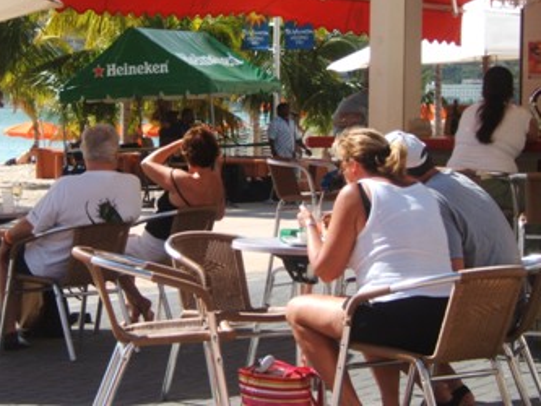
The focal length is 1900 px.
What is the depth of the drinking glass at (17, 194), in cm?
1256.6
